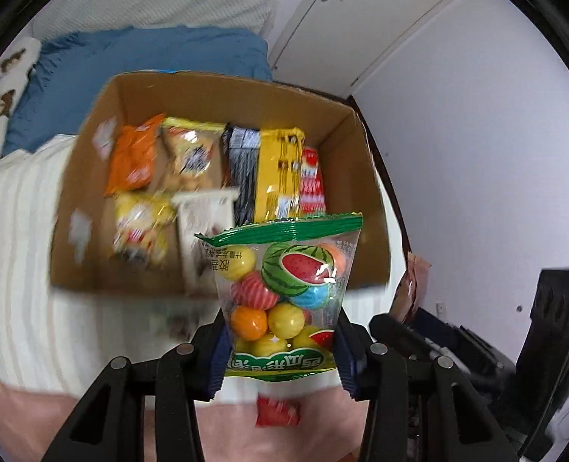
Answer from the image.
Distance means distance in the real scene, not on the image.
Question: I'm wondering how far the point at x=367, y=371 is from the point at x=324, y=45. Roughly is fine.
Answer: Somewhere around 179 cm.

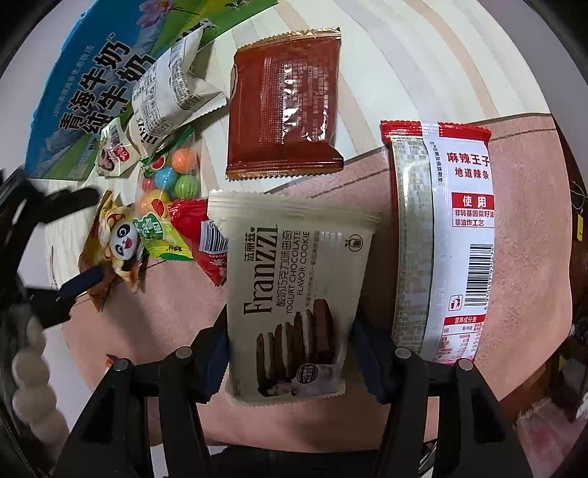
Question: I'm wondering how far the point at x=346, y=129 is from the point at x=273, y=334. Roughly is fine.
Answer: Somewhere around 10 cm.

